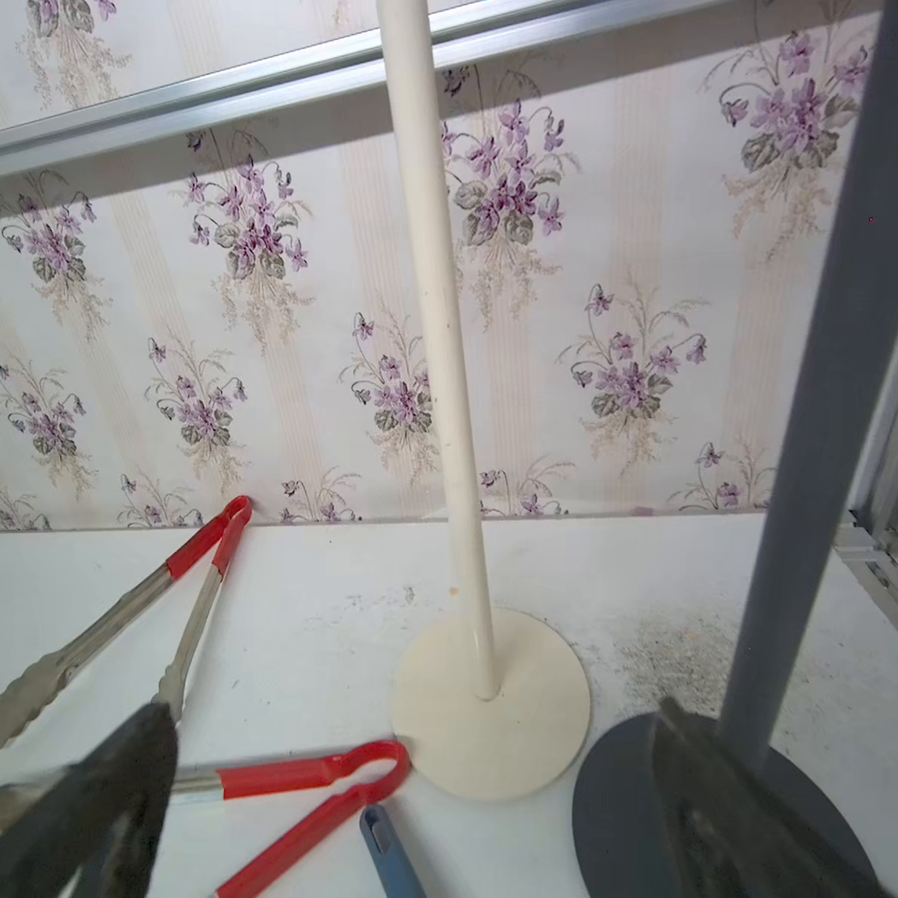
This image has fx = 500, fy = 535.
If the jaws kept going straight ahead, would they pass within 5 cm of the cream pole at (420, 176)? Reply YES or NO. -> NO
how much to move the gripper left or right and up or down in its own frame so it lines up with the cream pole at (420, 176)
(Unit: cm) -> It's 0.5 cm right and 8.8 cm up.
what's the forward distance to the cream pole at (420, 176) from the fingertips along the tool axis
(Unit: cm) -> Around 16.3 cm forward.
